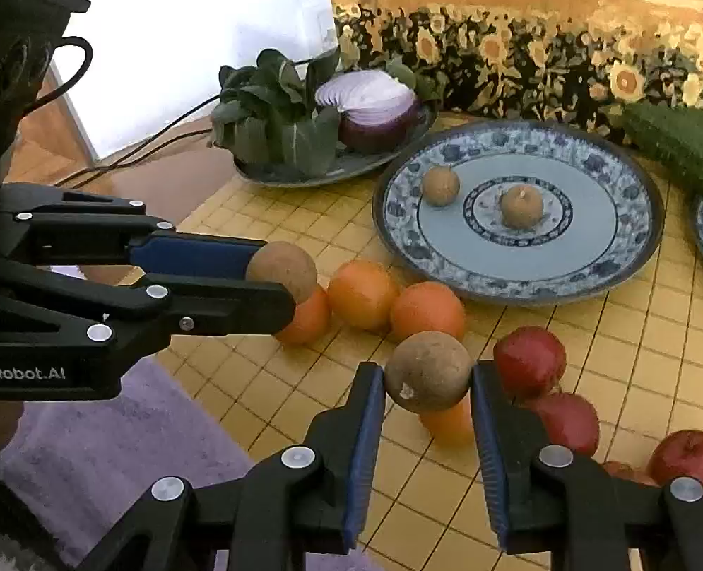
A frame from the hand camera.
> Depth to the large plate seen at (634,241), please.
198 millimeters.
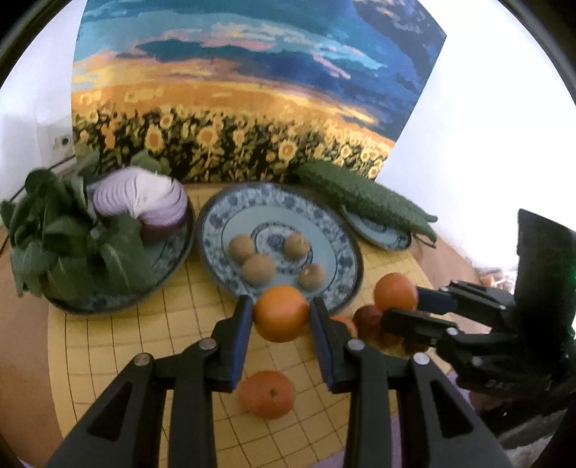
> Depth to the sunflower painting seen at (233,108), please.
206 millimeters.
